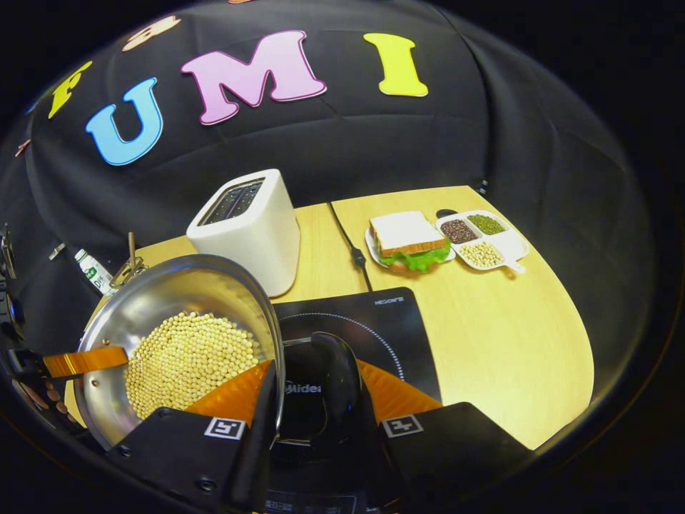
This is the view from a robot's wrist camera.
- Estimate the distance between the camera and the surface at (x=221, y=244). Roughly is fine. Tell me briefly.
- 275 millimetres.
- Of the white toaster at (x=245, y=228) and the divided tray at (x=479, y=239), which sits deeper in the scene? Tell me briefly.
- The divided tray, by depth.
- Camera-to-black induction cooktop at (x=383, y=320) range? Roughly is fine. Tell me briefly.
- Approximately 257 millimetres.
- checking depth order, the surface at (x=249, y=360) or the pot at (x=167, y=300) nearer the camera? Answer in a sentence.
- It's the surface at (x=249, y=360).
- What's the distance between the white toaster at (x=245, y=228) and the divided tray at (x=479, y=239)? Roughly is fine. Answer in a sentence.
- I'd say 393 millimetres.
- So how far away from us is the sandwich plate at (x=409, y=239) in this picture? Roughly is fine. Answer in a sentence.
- The camera is 348 millimetres from the sandwich plate at (x=409, y=239).
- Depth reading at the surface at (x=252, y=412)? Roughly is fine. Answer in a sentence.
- Its depth is about 69 millimetres.
